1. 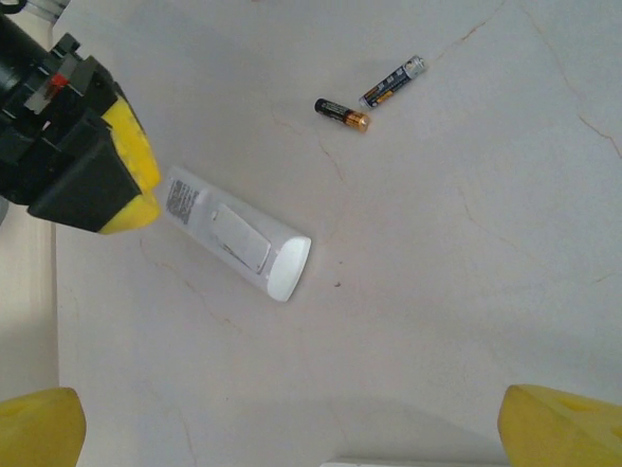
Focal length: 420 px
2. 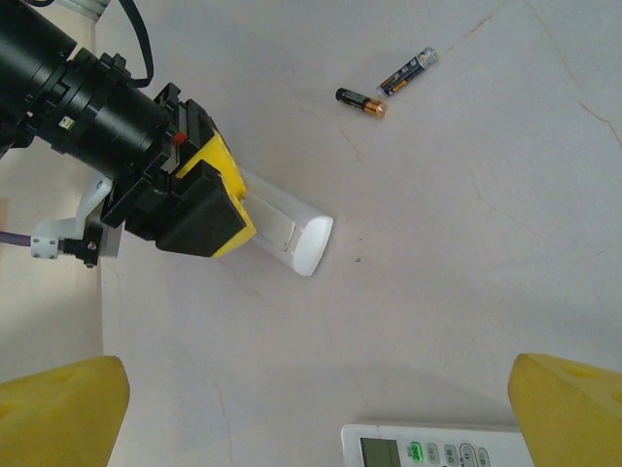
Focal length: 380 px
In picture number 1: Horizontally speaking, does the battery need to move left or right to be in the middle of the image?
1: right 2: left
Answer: 2: left
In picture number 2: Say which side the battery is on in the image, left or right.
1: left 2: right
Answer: 2: right
